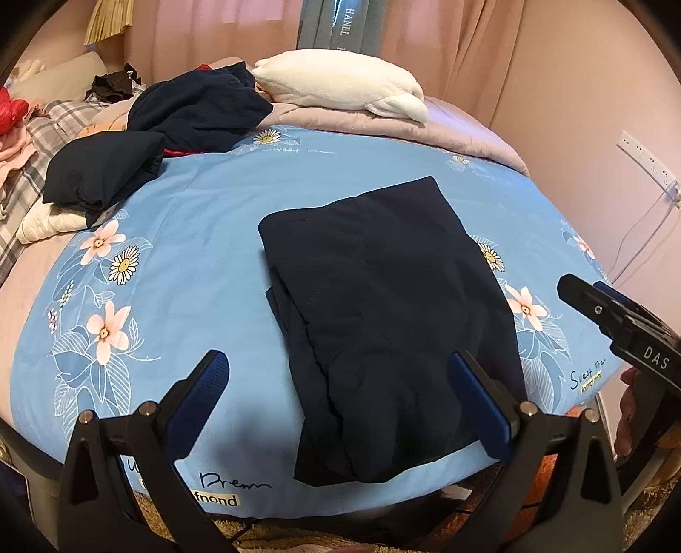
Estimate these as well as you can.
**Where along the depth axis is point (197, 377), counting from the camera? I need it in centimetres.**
~8.2 centimetres.

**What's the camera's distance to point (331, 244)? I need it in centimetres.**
~24.0 centimetres.

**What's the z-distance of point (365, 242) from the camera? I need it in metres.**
~0.246 metres.

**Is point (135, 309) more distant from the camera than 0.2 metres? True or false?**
True.

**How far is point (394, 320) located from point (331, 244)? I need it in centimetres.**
~8.9 centimetres.

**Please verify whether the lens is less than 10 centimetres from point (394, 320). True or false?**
False.

